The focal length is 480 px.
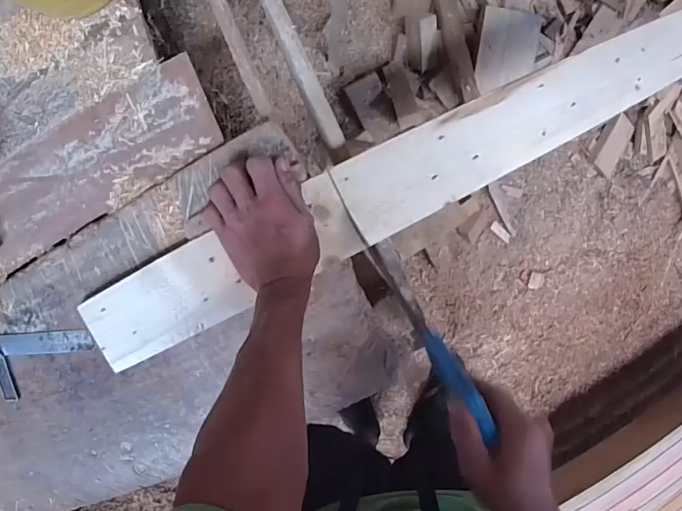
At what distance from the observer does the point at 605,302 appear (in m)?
1.33

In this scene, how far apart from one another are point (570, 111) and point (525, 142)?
7.6 centimetres

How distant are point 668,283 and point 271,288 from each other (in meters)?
1.43

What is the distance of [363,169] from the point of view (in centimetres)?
52.6

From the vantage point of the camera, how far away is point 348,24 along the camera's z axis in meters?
0.93

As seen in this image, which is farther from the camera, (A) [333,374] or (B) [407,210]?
(A) [333,374]

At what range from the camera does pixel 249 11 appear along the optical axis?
0.73 m

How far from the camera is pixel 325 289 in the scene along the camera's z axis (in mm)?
577

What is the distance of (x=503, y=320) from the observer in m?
1.31

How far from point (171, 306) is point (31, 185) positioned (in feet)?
0.83

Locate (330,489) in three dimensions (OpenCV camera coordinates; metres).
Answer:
(-0.025, 0.379, 0.714)

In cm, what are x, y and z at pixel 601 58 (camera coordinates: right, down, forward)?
(32.9, -24.9, 51.2)

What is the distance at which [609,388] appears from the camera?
1.41m

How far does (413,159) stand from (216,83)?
406mm

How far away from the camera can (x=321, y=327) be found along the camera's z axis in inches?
22.93

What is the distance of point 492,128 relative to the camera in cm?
52.4

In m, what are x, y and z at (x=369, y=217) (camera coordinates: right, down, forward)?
(0.031, -0.042, 0.533)

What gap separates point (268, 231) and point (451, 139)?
0.23m

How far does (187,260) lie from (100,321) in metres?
0.14
